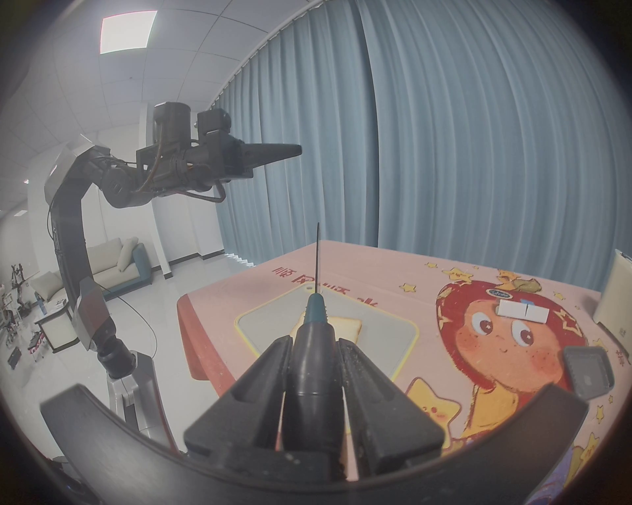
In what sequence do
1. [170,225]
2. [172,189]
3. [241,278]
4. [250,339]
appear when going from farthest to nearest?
[170,225]
[241,278]
[250,339]
[172,189]

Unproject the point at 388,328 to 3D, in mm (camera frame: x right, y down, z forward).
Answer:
(112, 118, 237)

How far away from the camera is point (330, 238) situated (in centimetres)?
138.1

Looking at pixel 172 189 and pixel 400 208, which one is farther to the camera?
pixel 400 208

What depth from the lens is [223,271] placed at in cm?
233.9

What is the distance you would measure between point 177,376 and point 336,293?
1.203 meters

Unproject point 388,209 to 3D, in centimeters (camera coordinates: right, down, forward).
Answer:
(44.3, -26.1, 97.5)

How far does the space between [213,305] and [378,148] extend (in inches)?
44.68

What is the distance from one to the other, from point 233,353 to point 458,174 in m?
1.115

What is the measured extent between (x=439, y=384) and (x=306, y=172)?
57.81 inches

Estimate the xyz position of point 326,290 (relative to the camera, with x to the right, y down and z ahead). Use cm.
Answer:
(2.3, 8.2, 35.8)

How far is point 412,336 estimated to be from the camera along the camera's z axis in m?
0.216

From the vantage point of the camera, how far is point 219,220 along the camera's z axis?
2.892 metres

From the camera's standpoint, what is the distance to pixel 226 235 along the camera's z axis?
2.848 metres

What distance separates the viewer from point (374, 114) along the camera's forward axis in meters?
0.844

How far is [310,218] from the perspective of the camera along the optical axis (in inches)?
58.01

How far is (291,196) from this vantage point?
153.3cm

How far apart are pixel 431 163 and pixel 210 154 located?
3.491ft

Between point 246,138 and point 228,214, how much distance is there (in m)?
1.276

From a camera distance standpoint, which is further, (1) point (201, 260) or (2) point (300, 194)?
(1) point (201, 260)

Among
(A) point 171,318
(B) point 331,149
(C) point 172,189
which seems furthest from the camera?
(A) point 171,318

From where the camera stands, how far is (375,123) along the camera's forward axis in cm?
86.6
